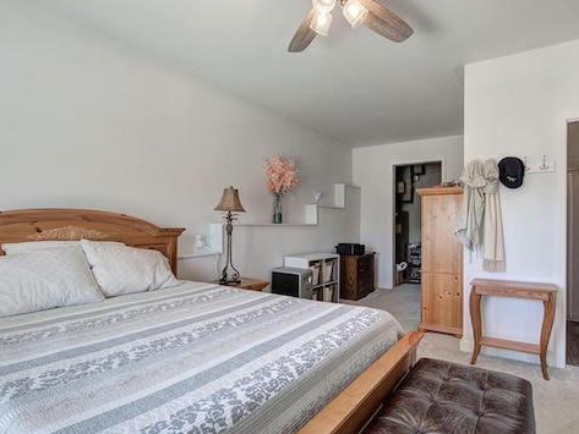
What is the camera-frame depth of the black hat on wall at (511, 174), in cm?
275.6
